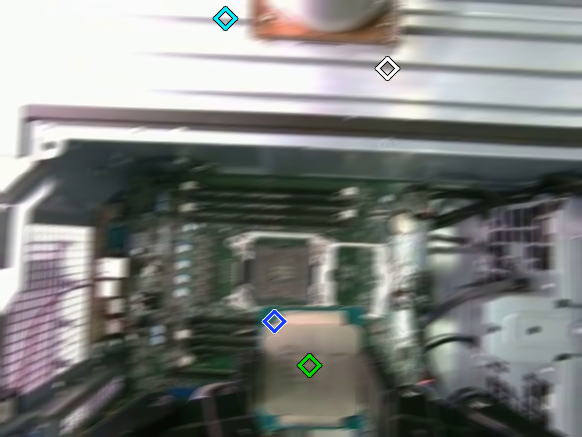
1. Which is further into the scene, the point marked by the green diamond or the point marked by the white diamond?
point marked by the white diamond
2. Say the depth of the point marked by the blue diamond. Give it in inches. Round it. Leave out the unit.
6
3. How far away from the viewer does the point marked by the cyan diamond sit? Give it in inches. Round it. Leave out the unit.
15
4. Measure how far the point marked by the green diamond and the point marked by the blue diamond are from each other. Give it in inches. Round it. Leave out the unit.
1
